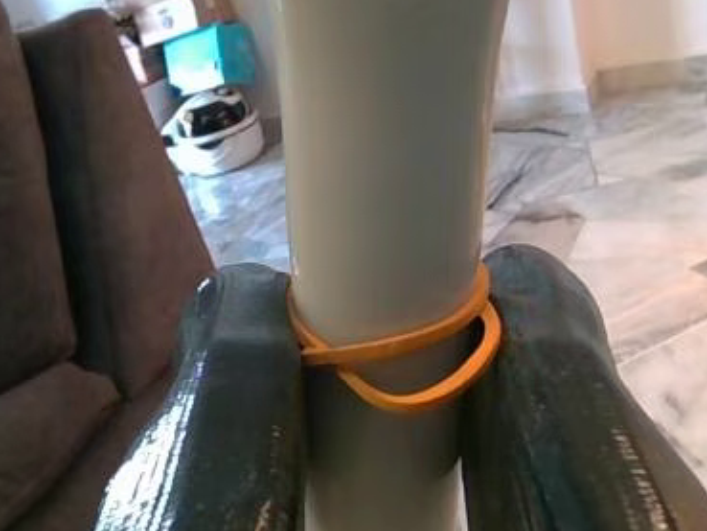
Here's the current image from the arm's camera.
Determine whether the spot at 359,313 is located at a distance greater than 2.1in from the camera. Yes
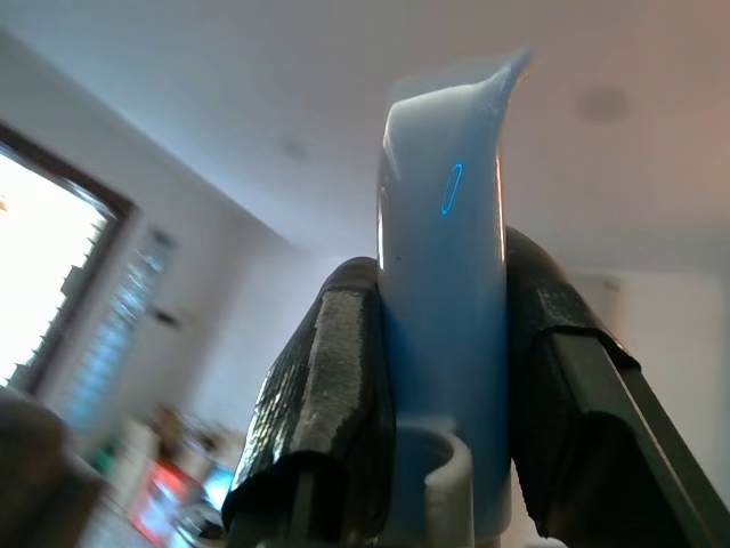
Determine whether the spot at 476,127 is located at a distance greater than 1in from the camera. Yes
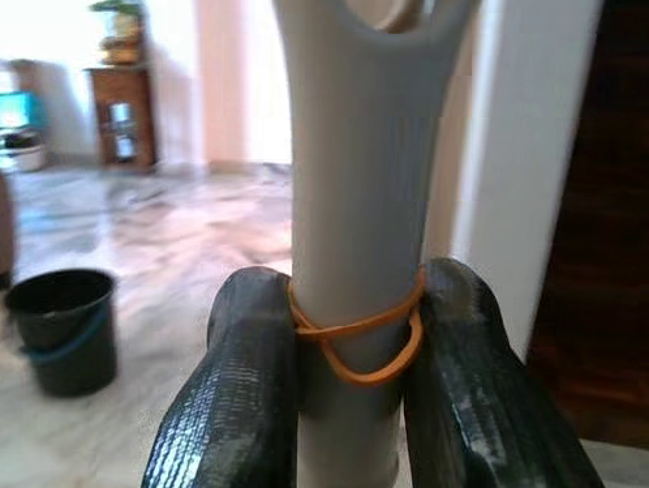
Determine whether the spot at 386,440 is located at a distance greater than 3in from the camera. Yes
